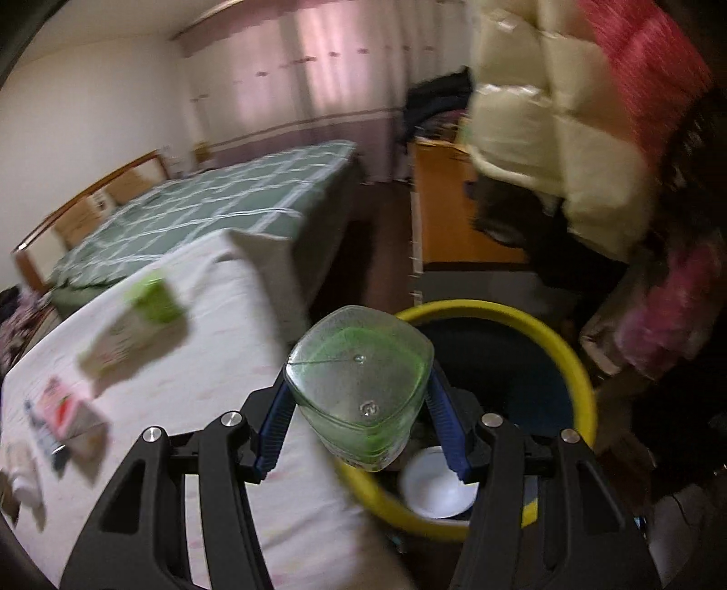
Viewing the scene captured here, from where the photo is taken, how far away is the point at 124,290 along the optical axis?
0.295 meters

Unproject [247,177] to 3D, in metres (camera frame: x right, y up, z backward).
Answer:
(-0.706, 0.747, -1.536)

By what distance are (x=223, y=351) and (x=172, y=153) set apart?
3440mm

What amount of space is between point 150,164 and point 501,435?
3.313 metres

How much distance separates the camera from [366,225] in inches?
85.88

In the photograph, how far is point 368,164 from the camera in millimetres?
2578

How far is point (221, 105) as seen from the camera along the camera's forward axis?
233.0cm

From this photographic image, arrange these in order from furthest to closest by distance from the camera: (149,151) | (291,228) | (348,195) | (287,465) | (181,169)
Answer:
(181,169)
(149,151)
(348,195)
(291,228)
(287,465)

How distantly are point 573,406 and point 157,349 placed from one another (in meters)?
0.404

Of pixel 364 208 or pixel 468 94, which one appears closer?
pixel 468 94

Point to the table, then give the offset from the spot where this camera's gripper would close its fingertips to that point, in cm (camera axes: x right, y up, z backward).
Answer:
(205, 363), offset (-13.4, -2.1, -7.9)

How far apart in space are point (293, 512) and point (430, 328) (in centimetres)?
22.4

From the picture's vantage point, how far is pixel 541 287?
54.8 cm

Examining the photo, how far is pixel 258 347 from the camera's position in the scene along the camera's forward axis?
0.218 metres

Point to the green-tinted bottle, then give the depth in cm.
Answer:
(359, 386), 9.5 cm

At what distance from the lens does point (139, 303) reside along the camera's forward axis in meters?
0.208

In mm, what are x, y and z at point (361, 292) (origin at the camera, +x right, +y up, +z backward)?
(10, 22, -1570)

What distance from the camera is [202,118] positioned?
96.05 inches

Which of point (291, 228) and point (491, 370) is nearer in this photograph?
point (491, 370)

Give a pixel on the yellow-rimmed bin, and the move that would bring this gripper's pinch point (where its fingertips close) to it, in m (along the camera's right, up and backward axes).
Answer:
(575,363), offset (0.202, -0.027, -0.071)
